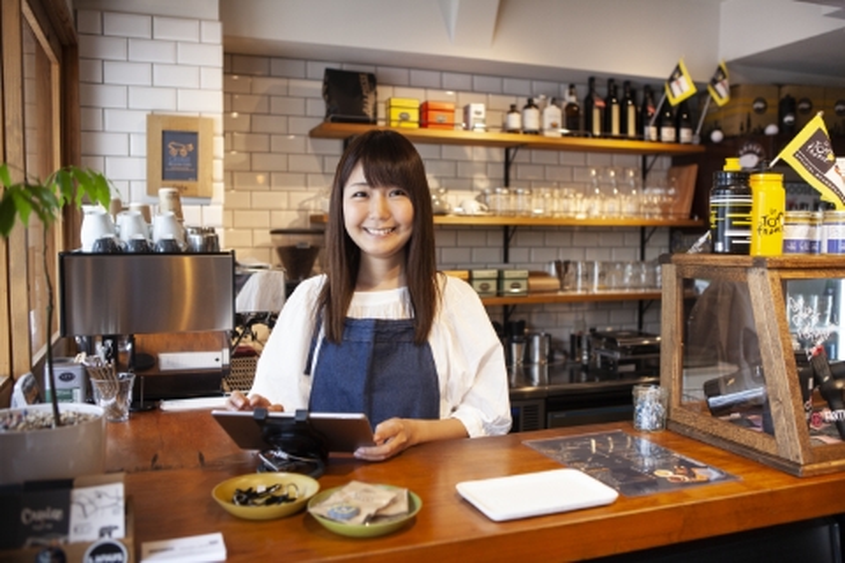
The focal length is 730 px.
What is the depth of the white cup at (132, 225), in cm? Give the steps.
Edge pixels: (122, 212), (127, 241)
True size ≈ 9.1 cm
Apparent size = √((127 − 122)² + (241 − 212)²) = 29 px
Depth = focal length × true size ÷ apparent size = 730 × 9.1 ÷ 29 = 229.1 cm
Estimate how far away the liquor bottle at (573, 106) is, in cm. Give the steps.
Edge pixels: (572, 83), (572, 135)
True size ≈ 32.5 cm
Apparent size = 135 − 83 = 52 px
Depth = focal length × true size ÷ apparent size = 730 × 32.5 ÷ 52 = 456.2 cm
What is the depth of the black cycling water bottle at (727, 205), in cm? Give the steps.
Edge pixels: (732, 156), (728, 254)
True size ≈ 23.3 cm
Apparent size = √((732 − 728)² + (254 − 156)²) = 98 px
Depth = focal length × true size ÷ apparent size = 730 × 23.3 ÷ 98 = 173.6 cm
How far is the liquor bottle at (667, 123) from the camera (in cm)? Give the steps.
Edge pixels: (665, 100), (668, 142)
True size ≈ 26.9 cm
Apparent size = √((668 − 665)² + (142 − 100)²) = 42 px
Depth = focal length × true size ÷ apparent size = 730 × 26.9 ÷ 42 = 467.5 cm
